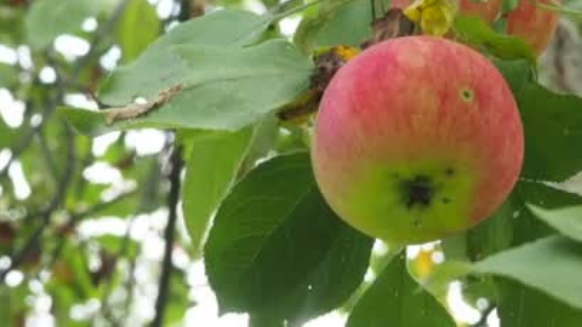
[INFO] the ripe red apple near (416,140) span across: 0.065 metres
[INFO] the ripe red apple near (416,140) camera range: 0.530 metres
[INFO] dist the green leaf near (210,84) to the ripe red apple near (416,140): 0.069 metres
